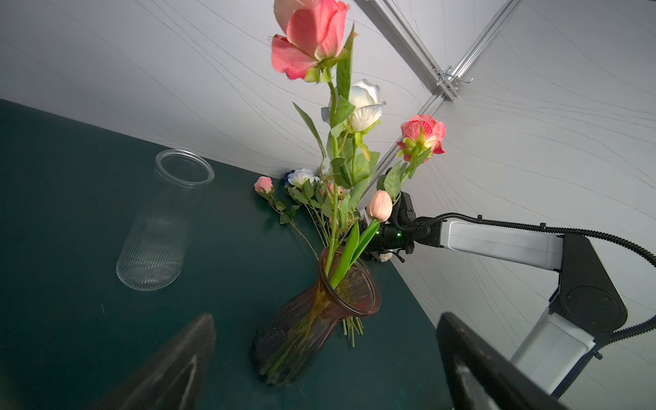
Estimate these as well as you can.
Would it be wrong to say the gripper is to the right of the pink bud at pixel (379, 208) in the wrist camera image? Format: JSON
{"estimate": "yes"}
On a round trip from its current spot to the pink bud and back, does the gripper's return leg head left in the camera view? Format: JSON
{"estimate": "yes"}
